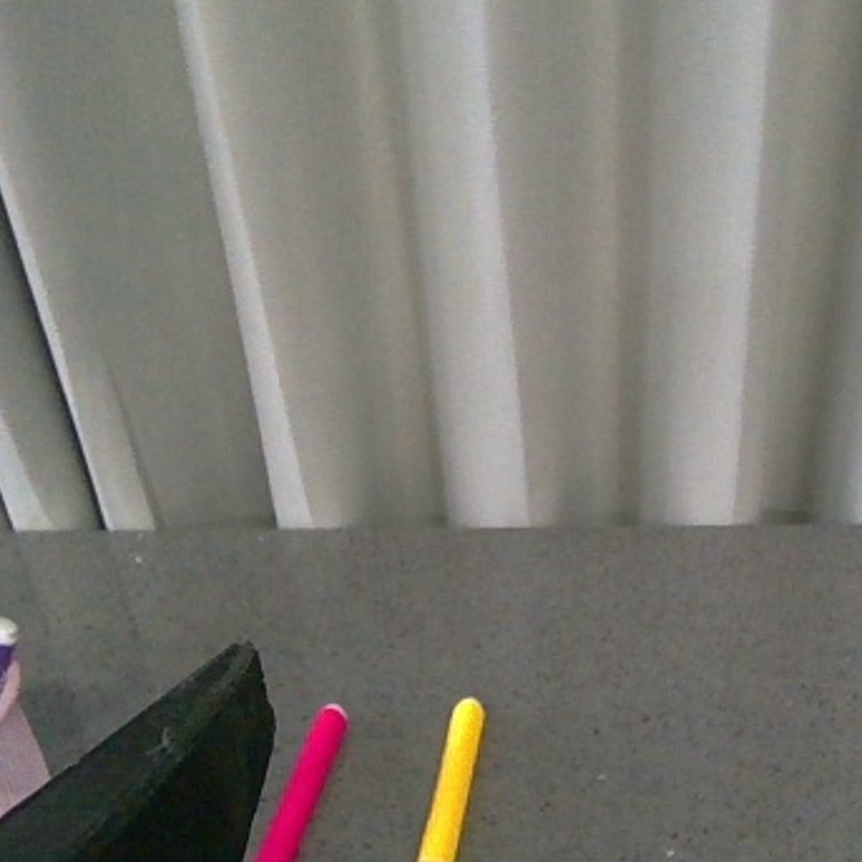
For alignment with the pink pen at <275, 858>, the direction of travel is left.
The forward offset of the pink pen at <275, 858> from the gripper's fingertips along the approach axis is 201 mm.
